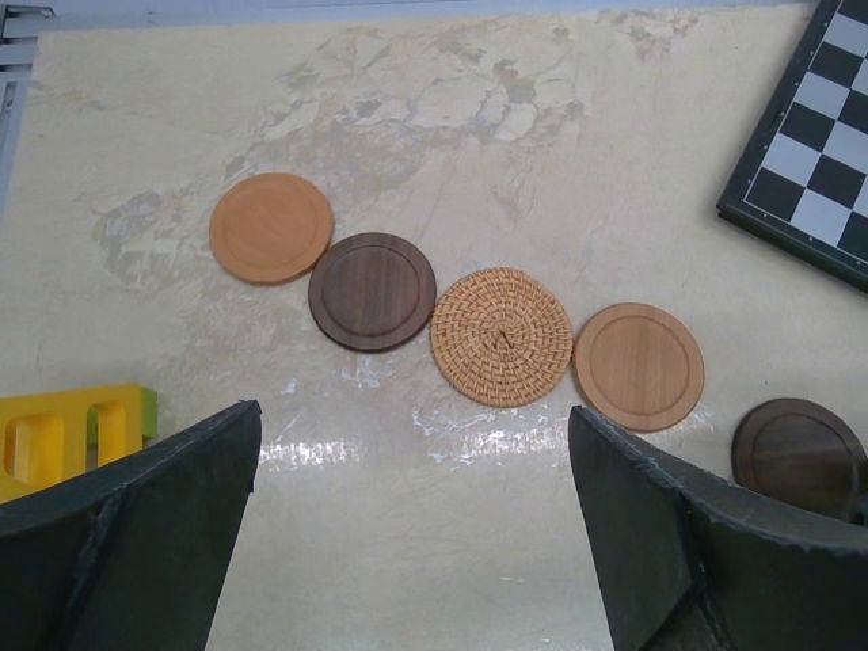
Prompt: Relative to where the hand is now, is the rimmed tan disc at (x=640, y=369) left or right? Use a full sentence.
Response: To line up with the rimmed tan disc at (x=640, y=369), the gripper must shift right.

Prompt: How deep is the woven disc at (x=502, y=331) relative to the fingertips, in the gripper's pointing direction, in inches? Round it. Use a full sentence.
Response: For the fingertips to be even with the woven disc at (x=502, y=331), the arm must advance 6 in.

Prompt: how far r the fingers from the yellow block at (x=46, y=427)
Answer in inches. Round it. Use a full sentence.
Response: The yellow block at (x=46, y=427) sits 8 in from the gripper's fingertips.

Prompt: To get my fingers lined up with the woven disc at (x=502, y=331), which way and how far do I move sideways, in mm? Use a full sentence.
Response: The horizontal offset in the image from the tool tip to the woven disc at (x=502, y=331) is 50 mm right.

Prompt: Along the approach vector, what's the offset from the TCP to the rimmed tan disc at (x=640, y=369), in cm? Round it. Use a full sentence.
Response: Moving straight along its axis, the tool tip reaches the level of the rimmed tan disc at (x=640, y=369) after 14 cm.

